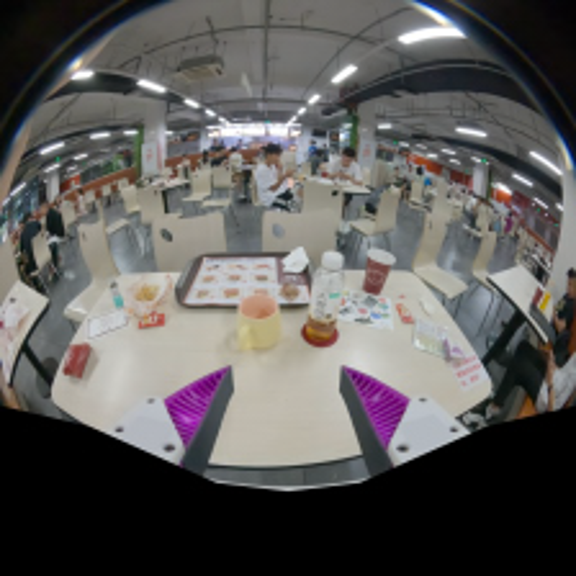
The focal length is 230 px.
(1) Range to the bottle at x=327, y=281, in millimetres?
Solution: 420 mm
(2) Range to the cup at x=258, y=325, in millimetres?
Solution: 442 mm
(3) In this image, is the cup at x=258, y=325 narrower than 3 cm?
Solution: nope
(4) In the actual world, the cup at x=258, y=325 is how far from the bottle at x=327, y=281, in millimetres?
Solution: 161 mm
